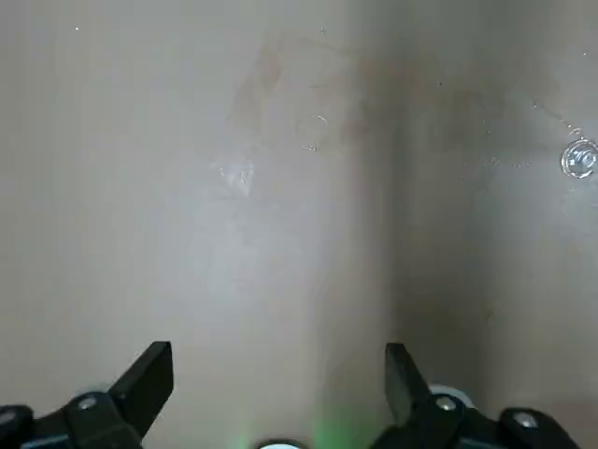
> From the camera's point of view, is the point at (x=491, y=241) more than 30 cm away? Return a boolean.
True
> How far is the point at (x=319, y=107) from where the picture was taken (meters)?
About 0.551 m.
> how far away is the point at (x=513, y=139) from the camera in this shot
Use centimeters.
About 55.8 cm.
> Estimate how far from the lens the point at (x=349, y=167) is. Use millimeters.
About 573 mm.
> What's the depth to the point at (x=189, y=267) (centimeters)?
About 62.0 cm.
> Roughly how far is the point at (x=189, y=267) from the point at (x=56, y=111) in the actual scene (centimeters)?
About 31.8 cm.
